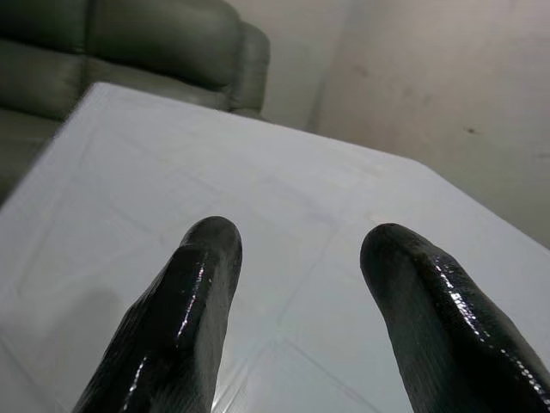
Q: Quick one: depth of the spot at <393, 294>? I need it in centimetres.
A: 8.6 centimetres.
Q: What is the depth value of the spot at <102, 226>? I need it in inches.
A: 10.2 inches.
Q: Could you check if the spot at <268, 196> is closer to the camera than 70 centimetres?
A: Yes.
